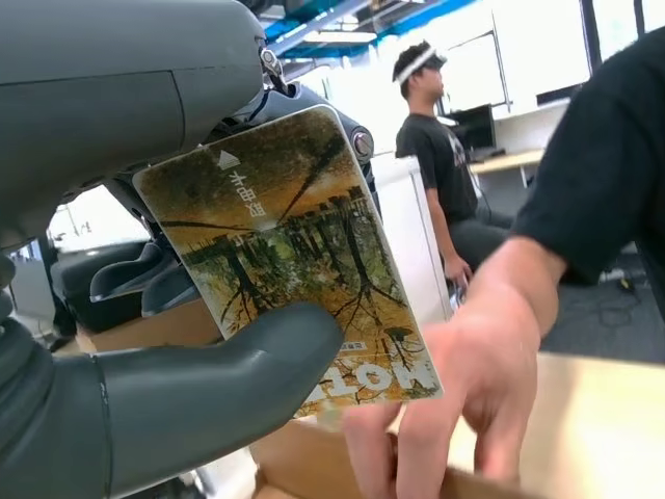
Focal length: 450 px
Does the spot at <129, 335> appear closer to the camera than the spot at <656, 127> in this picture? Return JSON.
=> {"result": false}
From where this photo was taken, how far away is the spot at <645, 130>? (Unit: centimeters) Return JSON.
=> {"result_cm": 46.2}
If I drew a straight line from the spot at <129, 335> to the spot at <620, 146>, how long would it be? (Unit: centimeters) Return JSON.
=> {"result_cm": 67.0}
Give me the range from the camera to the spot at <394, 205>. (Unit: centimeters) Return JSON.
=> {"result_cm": 48.9}
